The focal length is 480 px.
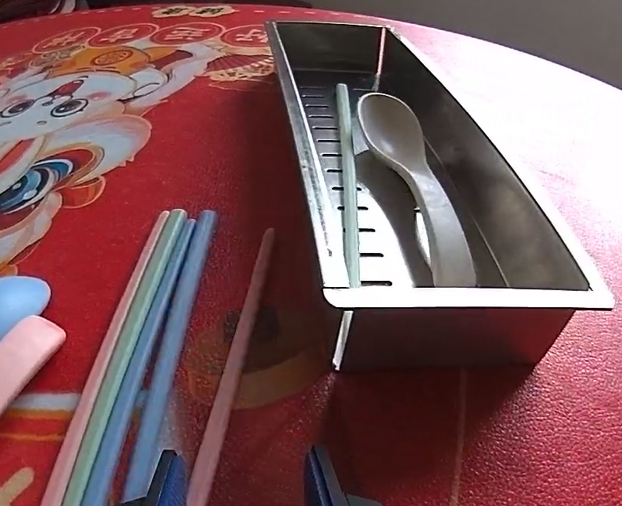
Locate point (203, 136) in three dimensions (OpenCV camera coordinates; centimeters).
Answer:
(-5.9, -6.9, 26.6)

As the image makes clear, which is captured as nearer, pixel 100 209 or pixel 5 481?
pixel 5 481

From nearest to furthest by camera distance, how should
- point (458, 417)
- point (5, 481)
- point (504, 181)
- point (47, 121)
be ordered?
point (5, 481) → point (458, 417) → point (504, 181) → point (47, 121)

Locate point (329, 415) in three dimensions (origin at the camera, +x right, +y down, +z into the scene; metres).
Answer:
(0.006, 0.050, 0.141)

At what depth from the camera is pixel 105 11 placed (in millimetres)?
545

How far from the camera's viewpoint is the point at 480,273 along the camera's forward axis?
0.646 ft

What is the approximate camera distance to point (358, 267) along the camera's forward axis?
190mm

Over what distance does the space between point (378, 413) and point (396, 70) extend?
0.852 feet

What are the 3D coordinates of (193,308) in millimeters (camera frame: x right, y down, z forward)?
(-43, 20, 169)

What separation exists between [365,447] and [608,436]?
0.313ft

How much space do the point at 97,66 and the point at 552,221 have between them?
370 millimetres

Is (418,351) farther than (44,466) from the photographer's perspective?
Yes

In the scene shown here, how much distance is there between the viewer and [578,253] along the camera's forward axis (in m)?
0.150

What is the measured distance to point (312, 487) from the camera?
9.7cm

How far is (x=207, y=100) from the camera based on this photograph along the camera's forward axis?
12.03 inches

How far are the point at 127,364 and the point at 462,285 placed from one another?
120 millimetres

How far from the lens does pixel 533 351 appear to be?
0.514 feet

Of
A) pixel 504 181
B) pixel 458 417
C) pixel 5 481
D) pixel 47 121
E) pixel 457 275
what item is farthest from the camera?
pixel 47 121

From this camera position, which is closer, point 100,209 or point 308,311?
point 308,311

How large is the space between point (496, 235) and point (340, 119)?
0.123m

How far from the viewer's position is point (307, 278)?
18.5 cm

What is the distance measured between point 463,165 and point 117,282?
0.566ft

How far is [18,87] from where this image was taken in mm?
345
